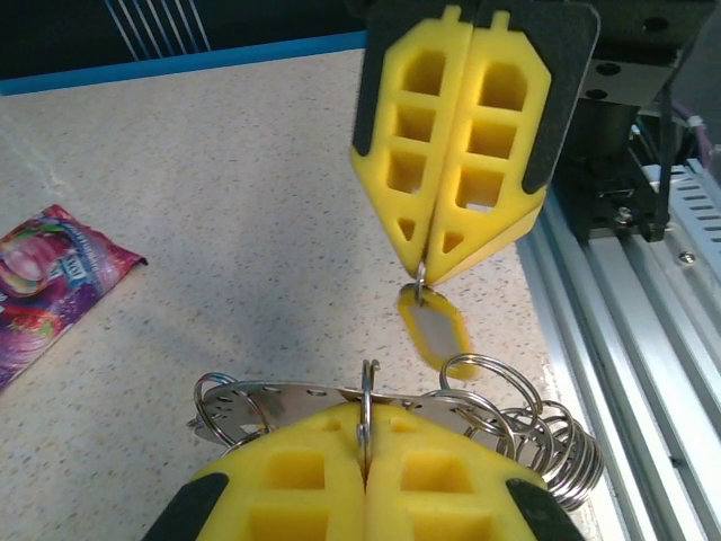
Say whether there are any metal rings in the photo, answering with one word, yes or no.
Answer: Yes
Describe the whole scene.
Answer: Two yellow and black robot grippers are working over a pale speckled surface. The upper one holds a small tag with a yellow border, while the lower one is at a metal strip with many silver rings on it. A pink and purple packet lies at the left, and metal rails run along the right side.
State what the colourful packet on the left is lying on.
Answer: The packet is lying on the pale speckled surface.
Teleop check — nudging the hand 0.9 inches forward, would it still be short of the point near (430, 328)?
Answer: Yep
